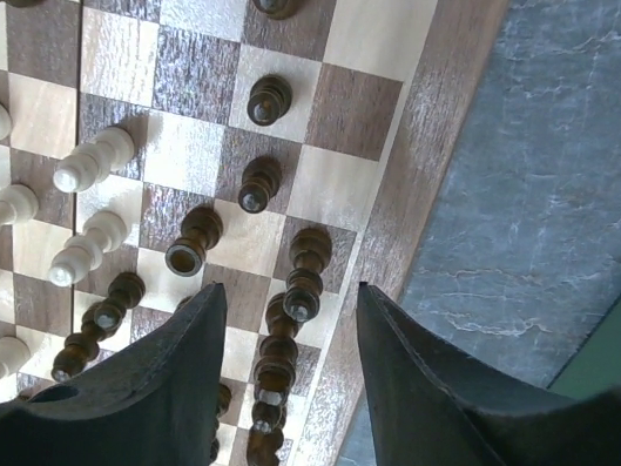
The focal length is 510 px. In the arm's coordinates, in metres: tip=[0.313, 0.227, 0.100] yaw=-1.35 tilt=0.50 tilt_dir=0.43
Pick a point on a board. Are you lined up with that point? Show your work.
Board: at (142, 52)
Spot straight below the gripper: (308, 219)
Error right in the image ~ -0.061 m
Error up in the image ~ 0.065 m
Image right, in the arm's axes = (cos(yaw), sin(yaw)) = (cos(-1.35), sin(-1.35)) = (0.219, -0.976)
Image up, in the arm's axes = (-sin(yaw), cos(yaw)) = (0.976, 0.219)
Move = error right * image right + error up * image up = -0.061 * (0.219, -0.976) + 0.065 * (0.976, 0.219) = (0.050, 0.074) m
Target = tip + move = (0.313, 0.227) + (0.050, 0.074) = (0.363, 0.301) m
Distance to move = sqrt(0.050**2 + 0.074**2) = 0.089 m
Lined up (within 0.02 m)? 0.089 >= 0.02, so no
